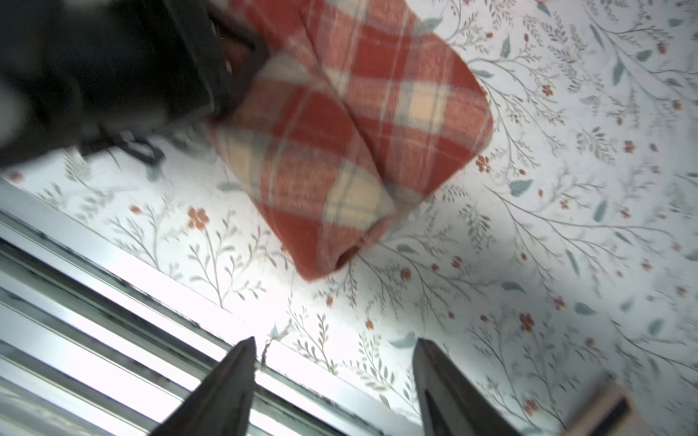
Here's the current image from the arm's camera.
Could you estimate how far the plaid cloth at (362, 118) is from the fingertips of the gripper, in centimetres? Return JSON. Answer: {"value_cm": 19.9}
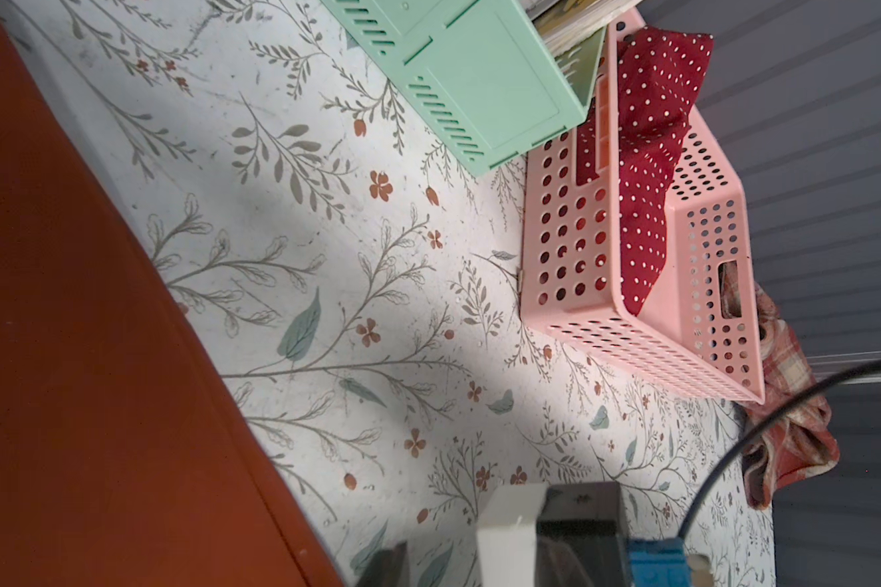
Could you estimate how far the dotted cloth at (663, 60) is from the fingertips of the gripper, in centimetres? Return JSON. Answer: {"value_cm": 39.6}
